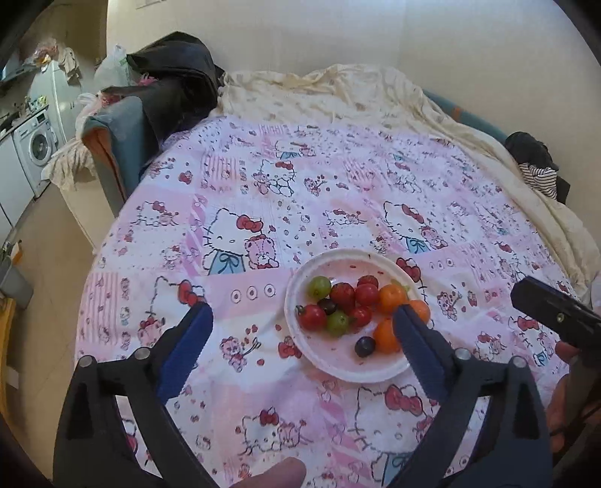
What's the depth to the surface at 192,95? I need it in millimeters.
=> Maybe 808 millimeters.
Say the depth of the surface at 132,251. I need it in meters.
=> 0.266 meters.
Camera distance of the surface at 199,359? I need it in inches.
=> 8.6 inches from the camera.
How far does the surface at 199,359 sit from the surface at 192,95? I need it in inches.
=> Approximately 41.6 inches.
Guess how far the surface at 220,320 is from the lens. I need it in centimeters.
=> Roughly 26.6 centimeters.
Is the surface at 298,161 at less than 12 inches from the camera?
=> no
